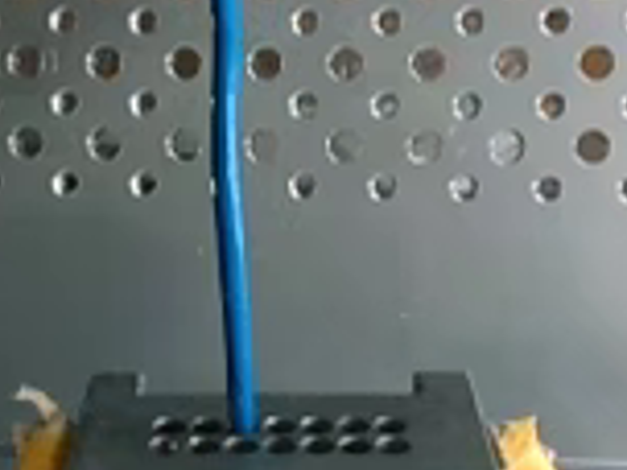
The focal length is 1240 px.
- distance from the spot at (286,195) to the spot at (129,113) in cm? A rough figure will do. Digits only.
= 4
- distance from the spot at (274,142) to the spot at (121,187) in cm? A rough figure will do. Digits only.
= 4
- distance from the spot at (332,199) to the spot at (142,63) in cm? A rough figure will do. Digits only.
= 6
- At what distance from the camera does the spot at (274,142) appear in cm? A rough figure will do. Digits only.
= 31
